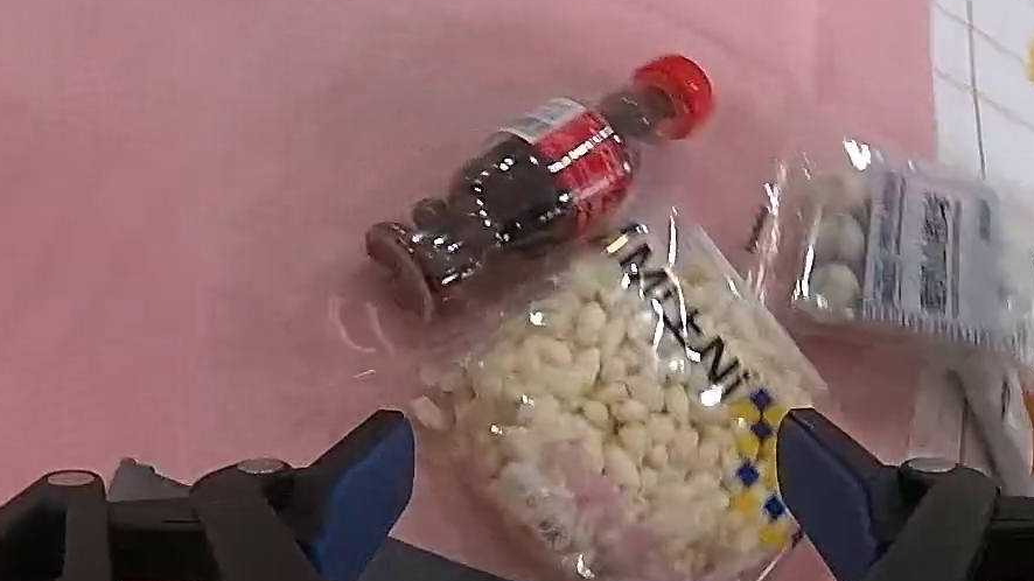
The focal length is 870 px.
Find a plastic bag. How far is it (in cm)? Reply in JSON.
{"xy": [620, 412], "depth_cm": 17.8}
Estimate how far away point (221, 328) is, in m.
0.17
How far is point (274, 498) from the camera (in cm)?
9.7
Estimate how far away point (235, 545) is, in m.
0.08
